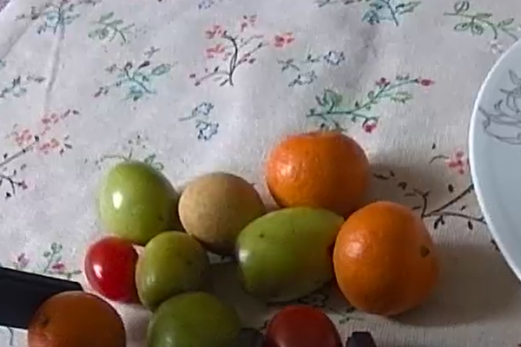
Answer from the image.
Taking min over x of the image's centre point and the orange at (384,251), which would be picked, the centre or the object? the centre
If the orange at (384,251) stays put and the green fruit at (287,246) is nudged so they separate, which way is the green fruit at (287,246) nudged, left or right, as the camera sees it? left
